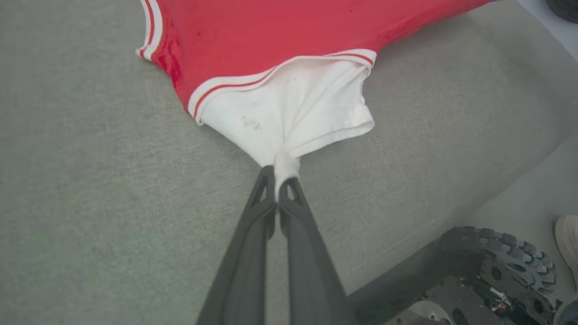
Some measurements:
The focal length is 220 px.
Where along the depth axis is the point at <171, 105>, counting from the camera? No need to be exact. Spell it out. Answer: one hundred ninety millimetres
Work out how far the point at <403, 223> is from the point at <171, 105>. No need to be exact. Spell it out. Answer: two hundred twenty-six millimetres
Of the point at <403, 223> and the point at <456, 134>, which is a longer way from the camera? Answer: the point at <456, 134>
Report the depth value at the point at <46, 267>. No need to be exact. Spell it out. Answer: one hundred thirty-seven millimetres
